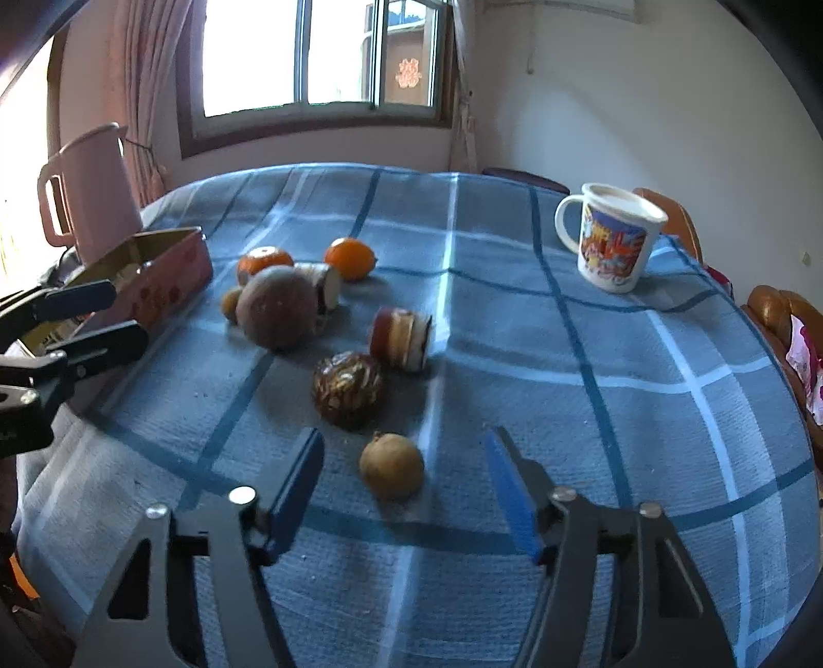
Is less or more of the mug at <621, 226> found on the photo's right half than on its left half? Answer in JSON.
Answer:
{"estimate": "more"}
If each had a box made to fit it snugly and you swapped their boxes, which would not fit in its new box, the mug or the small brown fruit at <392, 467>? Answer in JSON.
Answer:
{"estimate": "the mug"}
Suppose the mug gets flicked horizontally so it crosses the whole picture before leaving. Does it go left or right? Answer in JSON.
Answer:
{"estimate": "left"}
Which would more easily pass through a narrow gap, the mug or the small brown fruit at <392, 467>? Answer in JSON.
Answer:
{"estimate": "the small brown fruit"}
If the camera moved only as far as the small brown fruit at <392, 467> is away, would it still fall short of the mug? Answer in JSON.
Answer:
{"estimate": "yes"}
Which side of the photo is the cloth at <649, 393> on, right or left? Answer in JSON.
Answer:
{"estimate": "right"}
